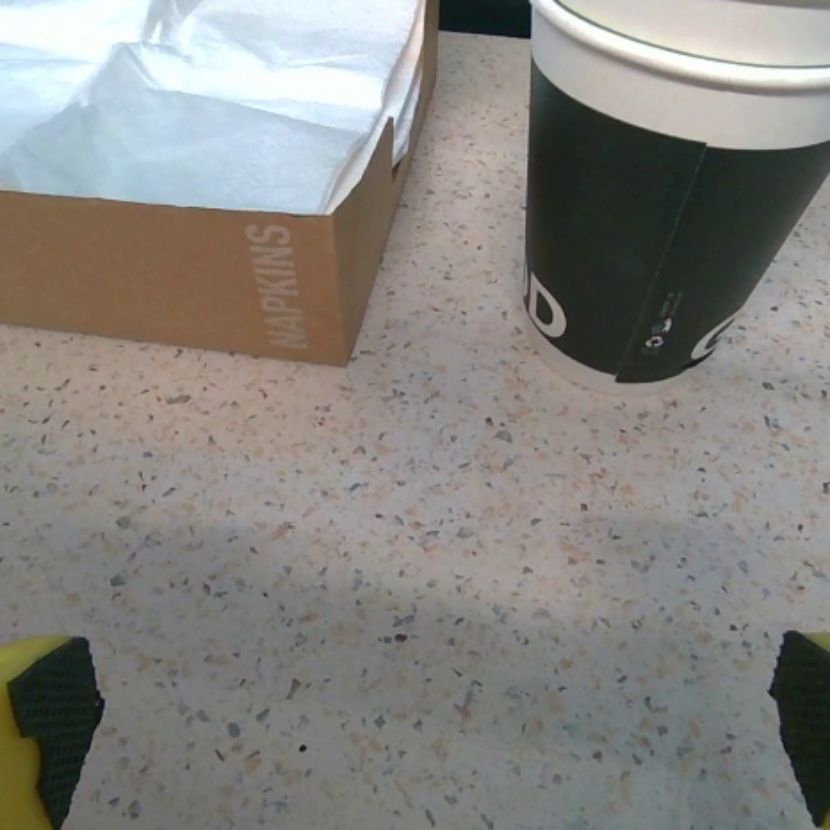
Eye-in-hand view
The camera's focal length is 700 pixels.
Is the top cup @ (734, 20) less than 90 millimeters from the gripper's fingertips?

no

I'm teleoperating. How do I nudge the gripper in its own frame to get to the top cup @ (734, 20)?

55 millimeters right, 81 millimeters up, 77 millimeters forward

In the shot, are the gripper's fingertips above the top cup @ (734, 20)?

no

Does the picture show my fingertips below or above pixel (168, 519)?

below

